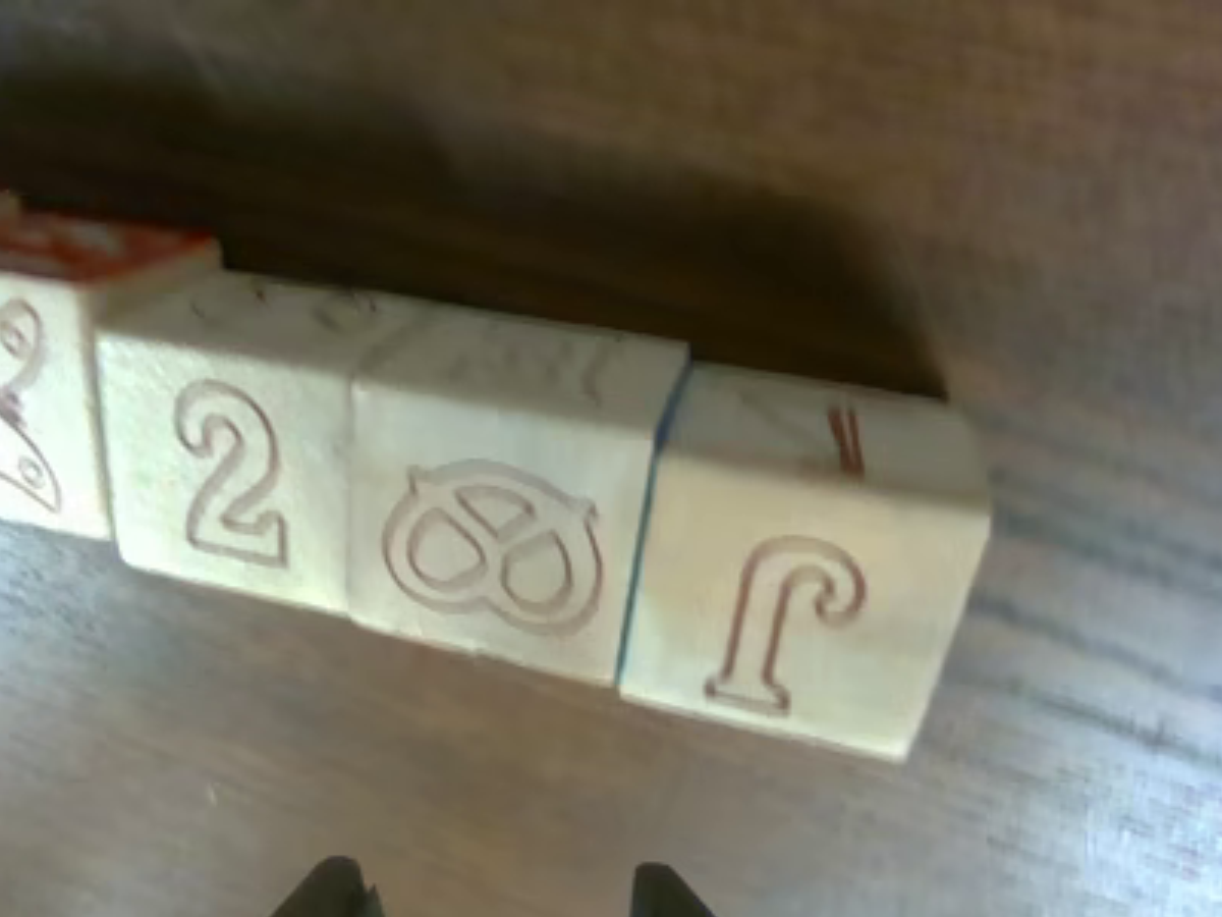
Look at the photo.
The pale wooden block near [820, 518] is approximately 1.2 inches in width.
The pale wooden block near [820, 518] appears at a camera distance of 3.6 inches.
